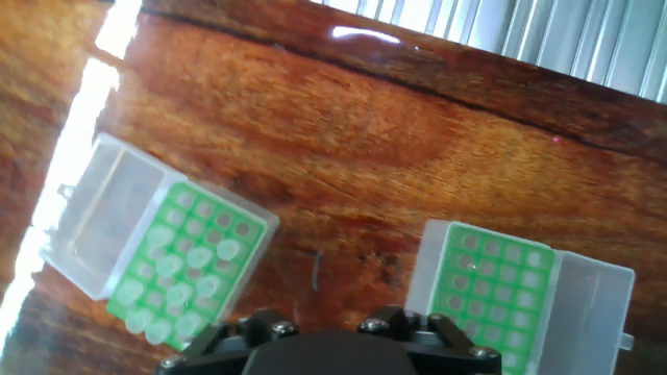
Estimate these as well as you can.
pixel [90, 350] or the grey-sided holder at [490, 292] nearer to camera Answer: grey-sided holder at [490, 292]
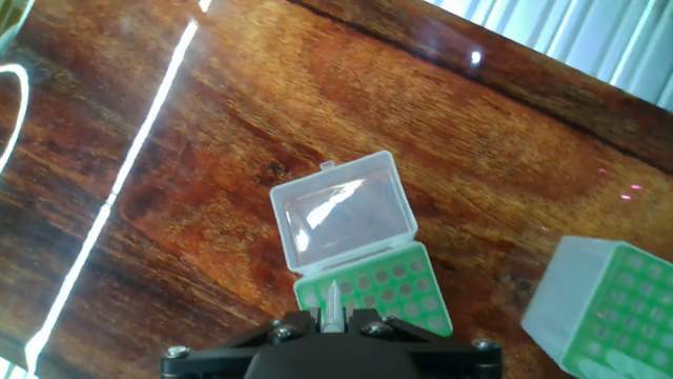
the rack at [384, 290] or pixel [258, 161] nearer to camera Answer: rack at [384, 290]
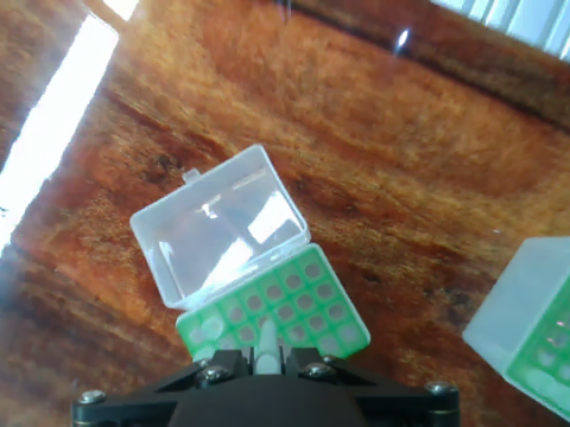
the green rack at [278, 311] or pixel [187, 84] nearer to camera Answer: green rack at [278, 311]
